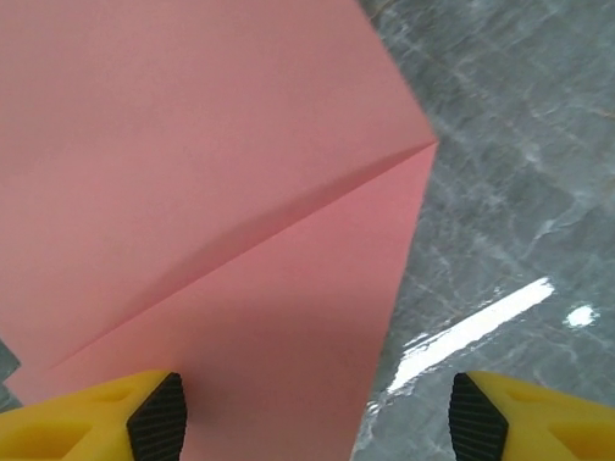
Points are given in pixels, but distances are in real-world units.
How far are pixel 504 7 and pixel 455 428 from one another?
11.4 cm

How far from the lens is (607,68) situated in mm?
140

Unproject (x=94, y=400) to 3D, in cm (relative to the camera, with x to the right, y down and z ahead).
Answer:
(-3.4, 2.7, 7.8)

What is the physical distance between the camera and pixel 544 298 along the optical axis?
14.0 cm

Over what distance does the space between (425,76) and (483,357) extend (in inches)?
3.25

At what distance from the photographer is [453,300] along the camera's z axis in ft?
0.450

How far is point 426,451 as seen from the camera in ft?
0.453

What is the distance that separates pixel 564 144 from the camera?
0.456 feet

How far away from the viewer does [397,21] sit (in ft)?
0.432

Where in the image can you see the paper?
(171, 106)

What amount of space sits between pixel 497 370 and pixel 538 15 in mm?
104

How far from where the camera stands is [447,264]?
13.6 centimetres

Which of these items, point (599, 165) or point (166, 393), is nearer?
point (166, 393)

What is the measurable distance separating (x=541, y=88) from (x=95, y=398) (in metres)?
0.137

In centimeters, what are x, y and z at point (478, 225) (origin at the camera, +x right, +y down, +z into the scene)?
(4.9, -0.2, 13.7)

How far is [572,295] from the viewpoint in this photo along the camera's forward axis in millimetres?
141

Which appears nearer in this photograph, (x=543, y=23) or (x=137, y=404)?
(x=137, y=404)

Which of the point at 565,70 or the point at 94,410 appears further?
the point at 565,70
